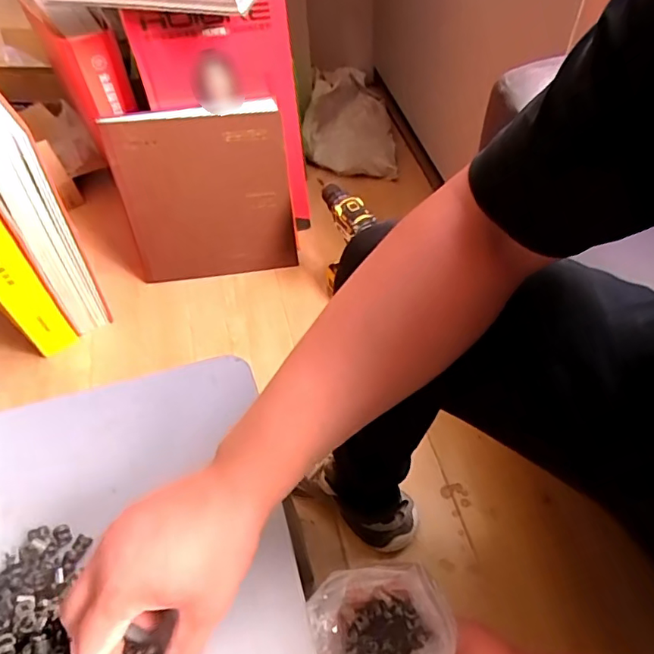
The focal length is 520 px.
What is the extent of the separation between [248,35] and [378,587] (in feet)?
3.123

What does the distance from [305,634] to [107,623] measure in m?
0.137

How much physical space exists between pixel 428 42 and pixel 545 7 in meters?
0.336

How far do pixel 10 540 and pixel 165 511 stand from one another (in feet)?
0.590

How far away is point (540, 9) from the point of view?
4.767ft

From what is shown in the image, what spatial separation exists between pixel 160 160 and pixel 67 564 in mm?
850

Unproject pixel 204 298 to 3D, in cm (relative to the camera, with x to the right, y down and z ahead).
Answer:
(-27.3, -6.2, 120.5)

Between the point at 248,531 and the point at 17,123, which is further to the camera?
the point at 17,123

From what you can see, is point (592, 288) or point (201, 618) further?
point (592, 288)

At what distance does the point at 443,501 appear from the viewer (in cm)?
85.9

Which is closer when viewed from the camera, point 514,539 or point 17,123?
point 514,539

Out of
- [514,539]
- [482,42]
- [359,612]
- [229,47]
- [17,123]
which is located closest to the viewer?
[359,612]

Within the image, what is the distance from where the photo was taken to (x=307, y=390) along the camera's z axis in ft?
1.094

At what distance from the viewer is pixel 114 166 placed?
108.6cm

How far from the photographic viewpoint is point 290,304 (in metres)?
1.187

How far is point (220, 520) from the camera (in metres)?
0.322

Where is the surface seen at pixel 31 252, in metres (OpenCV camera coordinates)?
(-0.519, -0.129, 0.975)

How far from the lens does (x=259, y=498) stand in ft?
1.077

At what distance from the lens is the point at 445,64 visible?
1.445 m

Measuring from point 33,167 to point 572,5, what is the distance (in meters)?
1.473

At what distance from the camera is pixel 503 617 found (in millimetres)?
738

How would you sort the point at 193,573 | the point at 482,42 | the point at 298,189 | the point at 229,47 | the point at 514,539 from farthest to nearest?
1. the point at 482,42
2. the point at 298,189
3. the point at 229,47
4. the point at 514,539
5. the point at 193,573

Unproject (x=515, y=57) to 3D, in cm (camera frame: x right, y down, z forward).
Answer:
(55.0, -77.7, 149.3)
